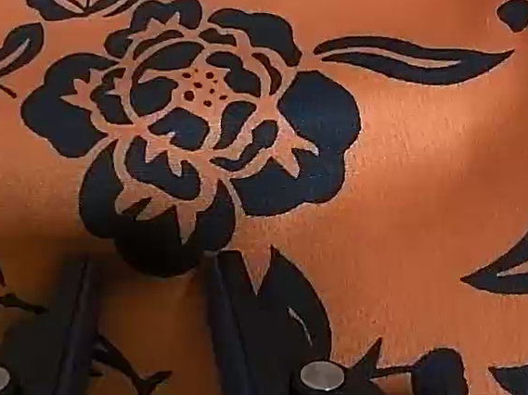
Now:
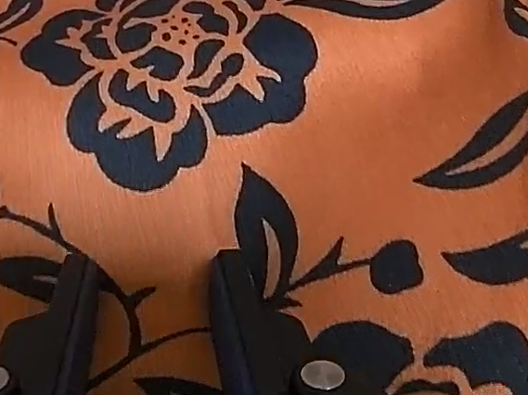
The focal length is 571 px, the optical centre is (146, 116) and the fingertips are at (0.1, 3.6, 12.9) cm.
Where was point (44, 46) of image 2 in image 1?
[47, 103]
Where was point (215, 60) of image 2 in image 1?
[246, 127]
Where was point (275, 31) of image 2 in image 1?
[312, 94]
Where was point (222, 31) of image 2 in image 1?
[253, 92]
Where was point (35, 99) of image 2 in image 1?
[40, 170]
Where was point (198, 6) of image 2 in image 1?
[224, 58]
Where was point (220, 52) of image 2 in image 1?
[251, 117]
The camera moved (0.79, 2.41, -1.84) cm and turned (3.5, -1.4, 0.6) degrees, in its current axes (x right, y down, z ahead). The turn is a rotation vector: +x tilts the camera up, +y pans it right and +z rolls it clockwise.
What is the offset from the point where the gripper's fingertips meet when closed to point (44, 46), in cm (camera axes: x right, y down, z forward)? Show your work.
Match in image 1: (47, 103)
Lens distortion: small
With the camera's turn undone = (47, 103) rotated by (-3.5, 1.4, -0.6) degrees = (61, 139)
Disparity in y = 139 - 46 = 93 px
Pixels from centre = 139 - 116 = 23 px
Depth = (focal length · move down - pixels from centre · move ahead) / disparity = (571 · 2.41 - 23 · (-1.84)) / 93 = (1376.11 - (-42.32)) / 93 = 1418.43 / 93 = 15.3 cm
Right of the camera = (x - centre x) · depth / focal length = (44 - 146) · 15.3 / 571 = -2.7 cm
Down from the camera = (y - centre y) · depth / focal length = (46 - 116) · 15.3 / 571 = -1.9 cm
Offset = (right, down, depth) - fingertips = (-2.7, -1.9, 15.3) - (0.1, 3.6, 12.9) = (-2.8, -5.5, 2.4) cm
Would the fingertips close on that exact spot? no
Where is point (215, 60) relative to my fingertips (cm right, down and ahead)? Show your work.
Match in image 1: (246, 127)
Lens distortion: small
With the camera's turn undone = (246, 127) rotated by (-3.5, 1.4, -0.6) degrees = (261, 161)
Disparity in y = 161 - 60 = 101 px
Pixels from centre = 161 - 116 = 45 px
Depth = (focal length · move down - pixels from centre · move ahead) / disparity = (571 · 2.41 - 45 · (-1.84)) / 101 = (1376.11 - (-82.8)) / 101 = 1458.91 / 101 = 14.4 cm
Right of the camera = (x - centre x) · depth / focal length = (215 - 146) · 14.4 / 571 = 1.7 cm
Down from the camera = (y - centre y) · depth / focal length = (60 - 116) · 14.4 / 571 = -1.4 cm
Offset = (right, down, depth) - fingertips = (1.7, -1.4, 14.4) - (0.1, 3.6, 12.9) = (1.6, -5.0, 1.5) cm
Would the fingertips close on that exact spot? no
